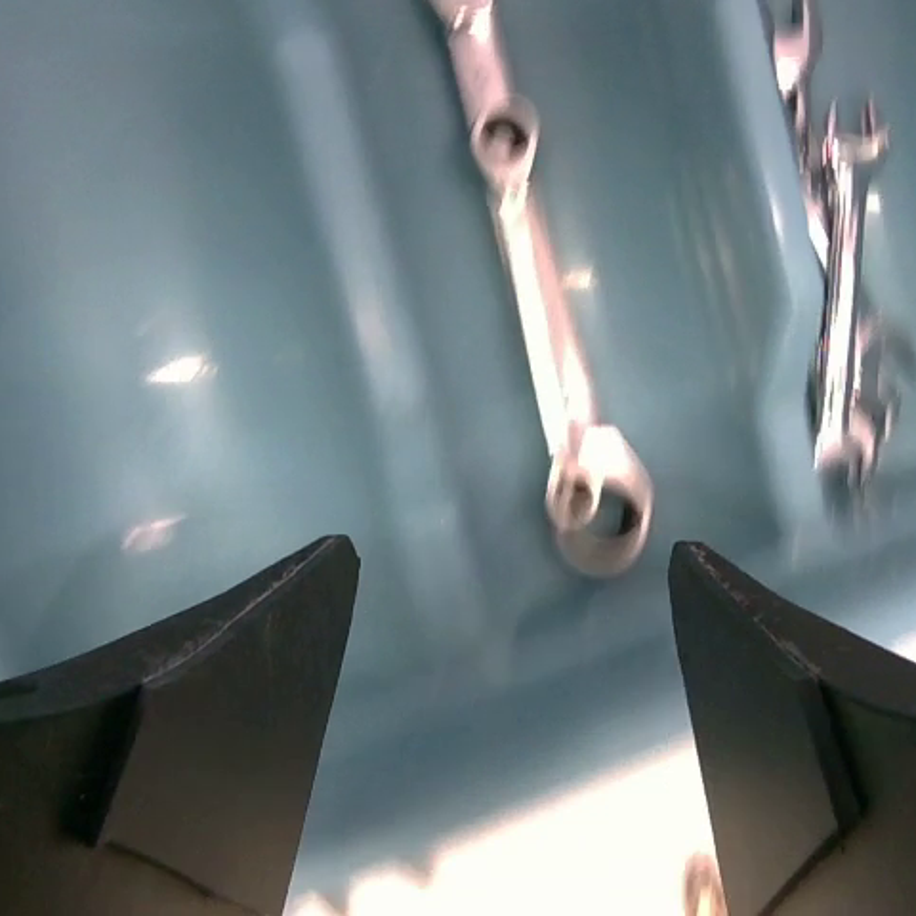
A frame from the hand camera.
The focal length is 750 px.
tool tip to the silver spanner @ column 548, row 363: 12.0 cm
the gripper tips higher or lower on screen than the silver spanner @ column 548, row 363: lower
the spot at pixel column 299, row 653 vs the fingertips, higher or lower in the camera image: lower
